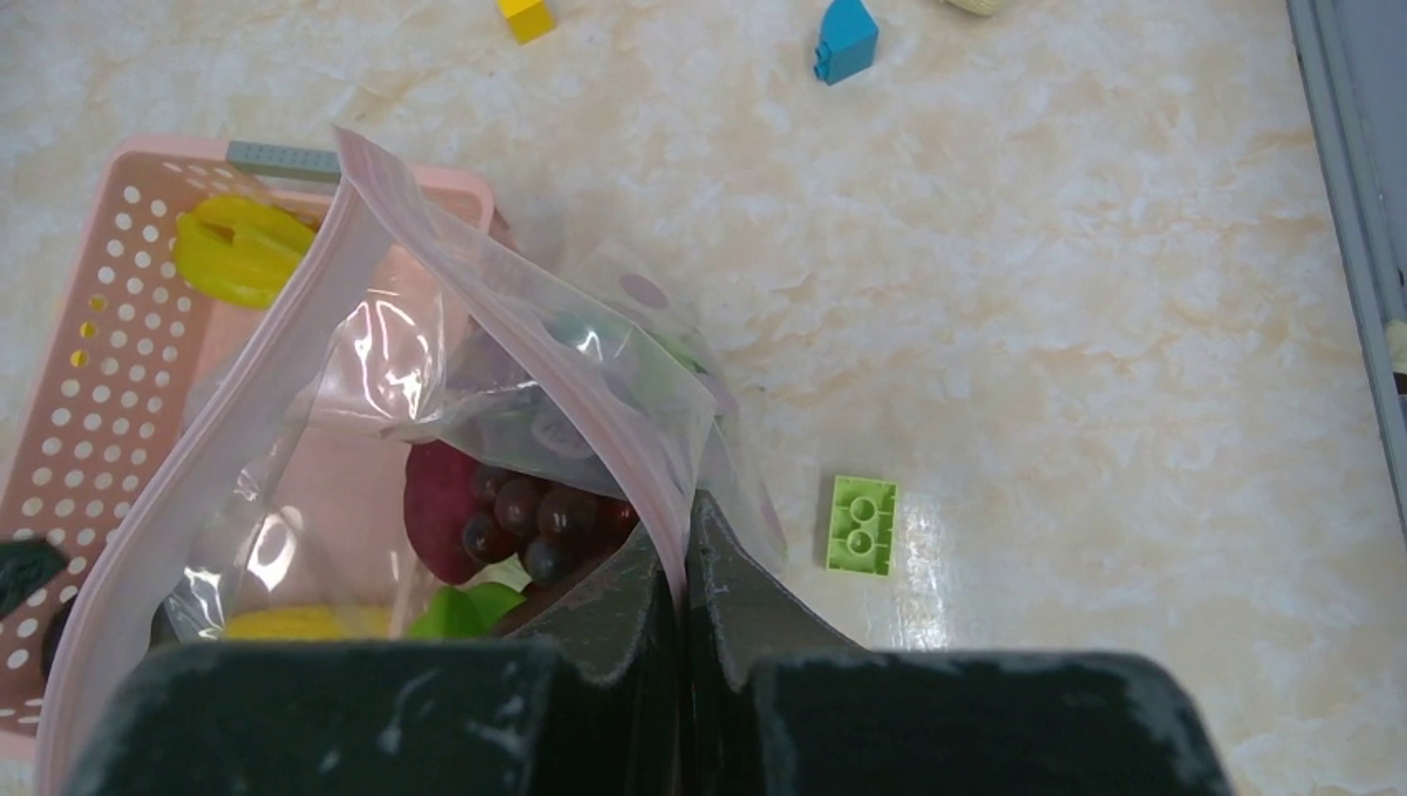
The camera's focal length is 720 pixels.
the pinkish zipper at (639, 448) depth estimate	11 centimetres
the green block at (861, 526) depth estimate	36 centimetres
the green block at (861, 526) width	3 centimetres
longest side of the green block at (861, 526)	5 centimetres
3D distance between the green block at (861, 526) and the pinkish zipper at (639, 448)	27 centimetres
